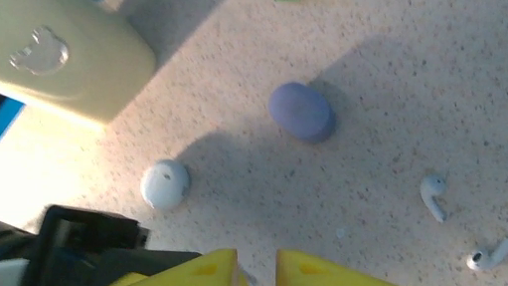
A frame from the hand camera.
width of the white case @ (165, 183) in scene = 0.05 m
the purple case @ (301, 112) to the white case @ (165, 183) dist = 0.15 m
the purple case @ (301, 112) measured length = 0.06 m
